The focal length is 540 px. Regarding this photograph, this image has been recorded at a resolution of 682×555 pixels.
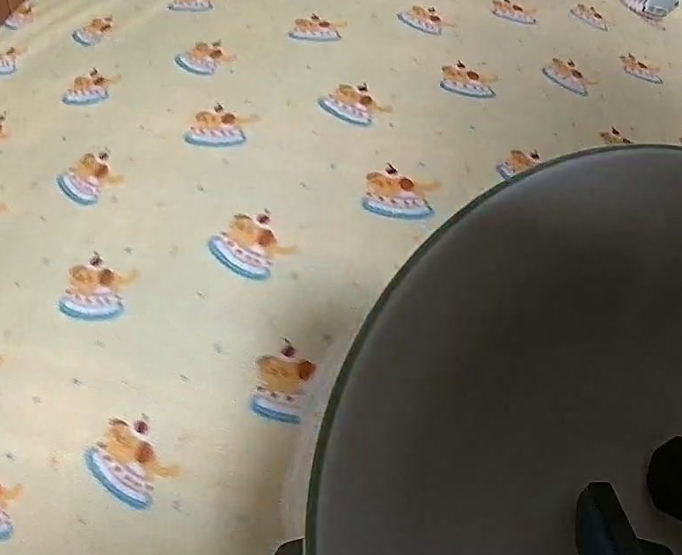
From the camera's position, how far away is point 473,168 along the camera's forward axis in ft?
0.98

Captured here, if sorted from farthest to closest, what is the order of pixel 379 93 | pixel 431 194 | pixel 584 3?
pixel 584 3 > pixel 379 93 > pixel 431 194

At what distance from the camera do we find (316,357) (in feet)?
0.78

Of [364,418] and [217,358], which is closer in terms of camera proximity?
[364,418]

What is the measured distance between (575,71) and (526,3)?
97mm

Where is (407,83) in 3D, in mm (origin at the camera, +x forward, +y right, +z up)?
(337, 38, 127)

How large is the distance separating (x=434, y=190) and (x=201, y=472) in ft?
0.60

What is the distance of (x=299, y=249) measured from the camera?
267 millimetres

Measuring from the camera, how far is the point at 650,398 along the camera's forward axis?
0.11 meters

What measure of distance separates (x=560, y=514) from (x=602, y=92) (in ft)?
1.13

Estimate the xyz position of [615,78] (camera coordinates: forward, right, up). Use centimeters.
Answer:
(36.4, 20.3, 16.3)

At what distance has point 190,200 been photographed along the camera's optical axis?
28.2 cm

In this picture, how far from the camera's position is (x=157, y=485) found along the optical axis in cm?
20.7

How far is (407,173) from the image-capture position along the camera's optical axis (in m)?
0.29

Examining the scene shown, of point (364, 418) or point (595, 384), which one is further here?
point (595, 384)

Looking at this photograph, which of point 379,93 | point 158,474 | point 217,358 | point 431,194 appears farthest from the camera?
point 379,93

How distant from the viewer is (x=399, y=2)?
392mm

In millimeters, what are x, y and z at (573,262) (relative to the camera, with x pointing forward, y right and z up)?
(94, 43, 4)

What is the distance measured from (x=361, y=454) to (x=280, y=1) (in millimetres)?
402

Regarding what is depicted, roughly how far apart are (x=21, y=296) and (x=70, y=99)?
14.9 centimetres

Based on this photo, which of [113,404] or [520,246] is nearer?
[520,246]

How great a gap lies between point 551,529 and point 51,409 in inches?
8.61

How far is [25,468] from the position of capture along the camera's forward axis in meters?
0.21
